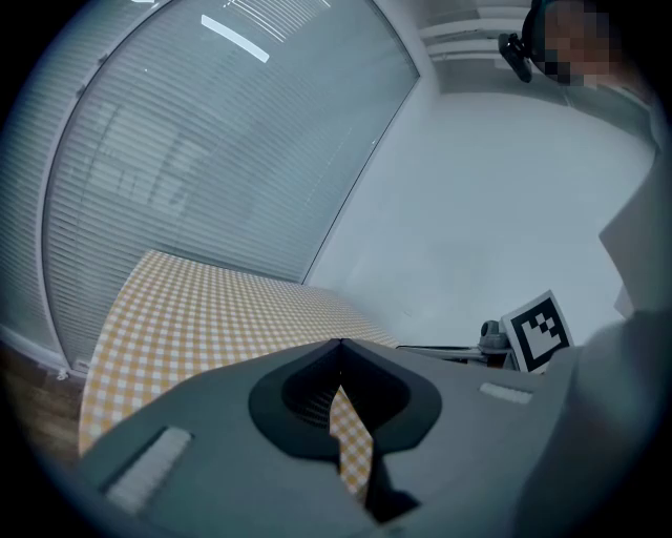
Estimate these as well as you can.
Query: Which is more close to camera, the surface at 258,333 or the surface at 302,153?
Result: surface at 258,333
Query: Which is more close to camera, the surface at 392,322 or the surface at 449,288?
Result: surface at 449,288
Query: Give me the range from the camera to the surface at 446,148. Give it in inches. Leave out the unit.
Result: 20.3
Query: Where along the depth axis is the surface at 445,192, counting from the camera? Give it in inches. Leave out the unit.
Result: 20.8
Query: Straight-line distance, the surface at 258,333 to the surface at 302,153? Give it in inches. Leave out the unit.
Result: 23.1
Query: How far back from the lens is the surface at 353,331? Give it in inches. Leave out the unit.
Result: 20.3
Query: If you stretched a string from the surface at 392,322 straight to the surface at 446,148, how long would it be? Give it in inches. Leave out the unit.
Result: 31.6
